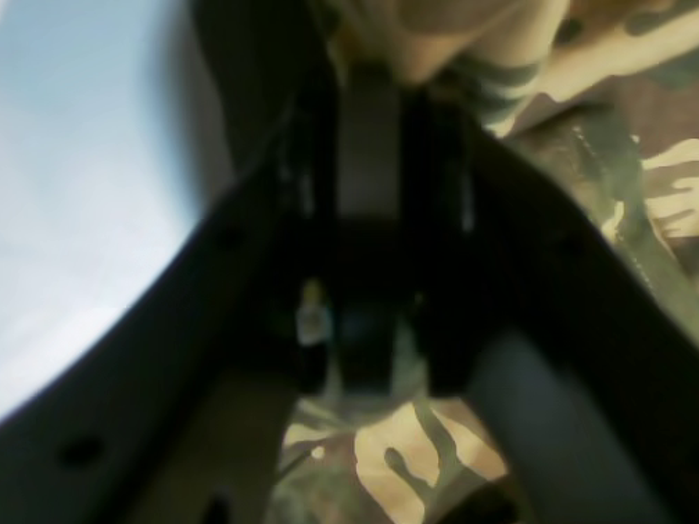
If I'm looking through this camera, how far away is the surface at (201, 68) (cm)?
Close to 16.9 cm.
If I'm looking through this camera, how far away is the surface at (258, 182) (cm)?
Close to 9.0 cm.
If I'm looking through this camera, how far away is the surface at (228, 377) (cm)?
Close to 7.0 cm.
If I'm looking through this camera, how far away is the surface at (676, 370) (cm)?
Close to 6.4 cm.
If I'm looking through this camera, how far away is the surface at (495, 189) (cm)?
Close to 8.5 cm.
